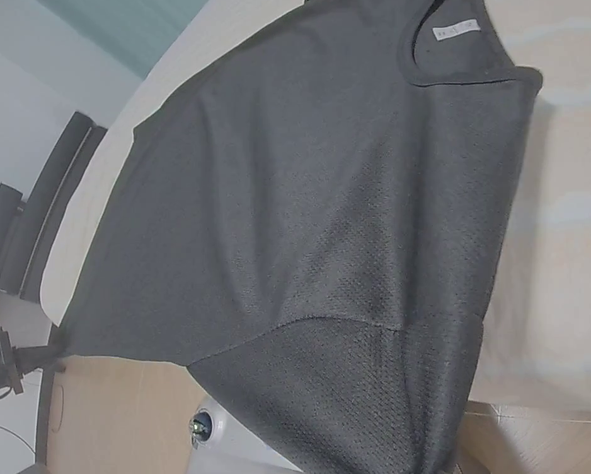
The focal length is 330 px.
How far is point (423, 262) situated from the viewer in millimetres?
136

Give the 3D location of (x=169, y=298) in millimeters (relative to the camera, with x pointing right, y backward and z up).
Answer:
(-112, -289, -49)

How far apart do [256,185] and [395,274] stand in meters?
0.143

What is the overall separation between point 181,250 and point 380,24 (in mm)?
250

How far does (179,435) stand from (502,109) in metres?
1.128

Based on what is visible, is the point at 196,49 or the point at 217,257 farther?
the point at 196,49

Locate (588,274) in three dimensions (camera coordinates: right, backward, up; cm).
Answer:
(11.6, -9.6, -1.0)

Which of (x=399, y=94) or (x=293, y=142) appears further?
(x=293, y=142)

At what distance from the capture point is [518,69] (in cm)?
15.2

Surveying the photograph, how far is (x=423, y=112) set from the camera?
6.90 inches

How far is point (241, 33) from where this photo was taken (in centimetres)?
56.9

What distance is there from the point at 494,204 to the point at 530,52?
13.4 cm

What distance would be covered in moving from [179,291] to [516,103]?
10.71 inches

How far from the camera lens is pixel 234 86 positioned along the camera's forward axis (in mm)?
353

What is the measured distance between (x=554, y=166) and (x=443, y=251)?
7.3cm

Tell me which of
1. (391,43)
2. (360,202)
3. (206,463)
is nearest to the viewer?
(360,202)

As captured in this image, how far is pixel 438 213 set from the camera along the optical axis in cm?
13.9

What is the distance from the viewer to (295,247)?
0.663 feet

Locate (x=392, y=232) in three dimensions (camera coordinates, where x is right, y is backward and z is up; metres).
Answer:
(0.046, -0.152, 0.003)

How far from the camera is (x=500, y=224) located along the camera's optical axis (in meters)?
0.122

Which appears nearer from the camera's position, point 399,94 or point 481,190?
point 481,190

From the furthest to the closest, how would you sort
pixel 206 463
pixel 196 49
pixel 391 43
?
1. pixel 196 49
2. pixel 206 463
3. pixel 391 43

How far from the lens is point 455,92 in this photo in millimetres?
168
